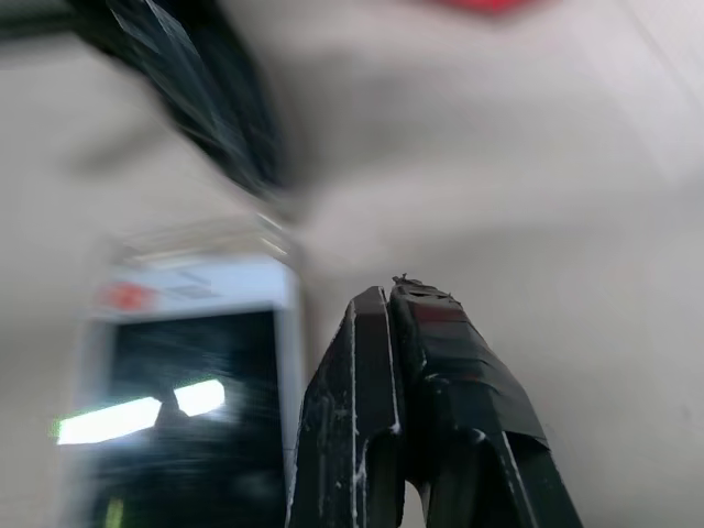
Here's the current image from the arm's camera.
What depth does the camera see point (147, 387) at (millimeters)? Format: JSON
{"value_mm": 122}

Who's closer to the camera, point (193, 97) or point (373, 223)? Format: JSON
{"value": "point (193, 97)"}

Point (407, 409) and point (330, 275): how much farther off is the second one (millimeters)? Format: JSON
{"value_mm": 82}

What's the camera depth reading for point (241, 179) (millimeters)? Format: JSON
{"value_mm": 141}

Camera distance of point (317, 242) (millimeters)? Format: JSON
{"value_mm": 152}

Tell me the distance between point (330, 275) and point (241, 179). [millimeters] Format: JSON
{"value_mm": 43}

